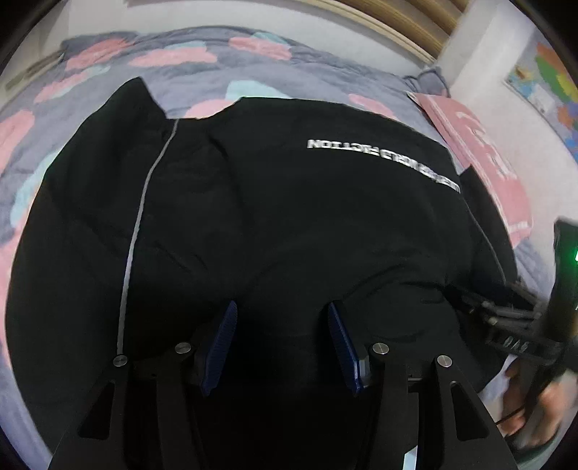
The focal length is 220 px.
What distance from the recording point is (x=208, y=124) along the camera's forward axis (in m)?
0.14

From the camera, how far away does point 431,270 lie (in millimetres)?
127

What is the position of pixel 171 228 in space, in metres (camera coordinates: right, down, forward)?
(-0.067, -0.010, 0.119)

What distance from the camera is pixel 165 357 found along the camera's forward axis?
0.07 meters

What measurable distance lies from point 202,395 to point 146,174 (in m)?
0.14

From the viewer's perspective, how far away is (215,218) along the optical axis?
0.406ft

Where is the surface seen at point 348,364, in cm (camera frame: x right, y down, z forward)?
(2.3, 4.3, 7.2)

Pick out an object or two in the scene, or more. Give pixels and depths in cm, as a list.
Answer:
- bed [325, 83]: 46.5 cm
- black garment [289, 224]: 11.8 cm

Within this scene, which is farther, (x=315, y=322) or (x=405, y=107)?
(x=405, y=107)

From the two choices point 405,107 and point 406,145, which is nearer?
point 406,145

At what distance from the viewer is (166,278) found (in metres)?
0.11

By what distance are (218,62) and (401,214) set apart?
20.72 inches

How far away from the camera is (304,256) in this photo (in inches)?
4.46

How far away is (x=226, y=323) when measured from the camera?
90 millimetres

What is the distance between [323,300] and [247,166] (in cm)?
8.8

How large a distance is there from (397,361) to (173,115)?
0.34 metres

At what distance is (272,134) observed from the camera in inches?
5.32

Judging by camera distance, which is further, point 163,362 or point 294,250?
point 294,250
